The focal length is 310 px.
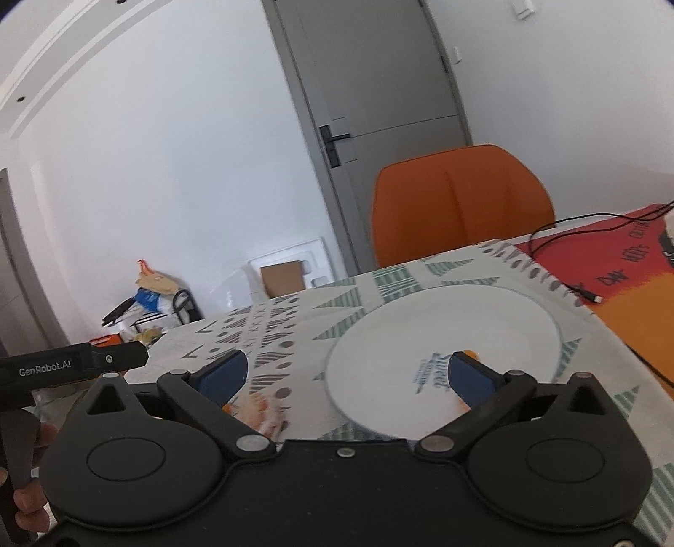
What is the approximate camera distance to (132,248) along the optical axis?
173.9cm

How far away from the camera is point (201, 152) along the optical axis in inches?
61.25

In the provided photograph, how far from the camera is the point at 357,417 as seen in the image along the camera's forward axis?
212 mm

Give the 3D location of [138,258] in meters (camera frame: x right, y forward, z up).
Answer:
(-1.390, 1.767, 0.131)

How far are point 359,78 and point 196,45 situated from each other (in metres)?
1.006

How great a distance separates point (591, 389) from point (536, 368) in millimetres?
164

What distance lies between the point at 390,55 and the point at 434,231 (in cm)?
125.9

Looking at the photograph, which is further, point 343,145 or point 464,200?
point 343,145

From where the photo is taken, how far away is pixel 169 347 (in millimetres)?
506

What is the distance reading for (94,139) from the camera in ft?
4.765

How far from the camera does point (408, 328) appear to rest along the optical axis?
1.072 ft

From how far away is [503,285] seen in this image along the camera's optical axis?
0.371m

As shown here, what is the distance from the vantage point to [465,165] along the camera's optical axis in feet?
2.443

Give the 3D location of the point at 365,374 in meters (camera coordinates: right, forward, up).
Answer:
(0.017, 0.283, -0.089)

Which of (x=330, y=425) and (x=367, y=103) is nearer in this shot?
(x=330, y=425)

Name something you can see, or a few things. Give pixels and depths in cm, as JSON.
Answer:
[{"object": "plate", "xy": [442, 333], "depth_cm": 31.3}]

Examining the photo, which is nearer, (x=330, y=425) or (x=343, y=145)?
(x=330, y=425)

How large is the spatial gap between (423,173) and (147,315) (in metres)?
1.799
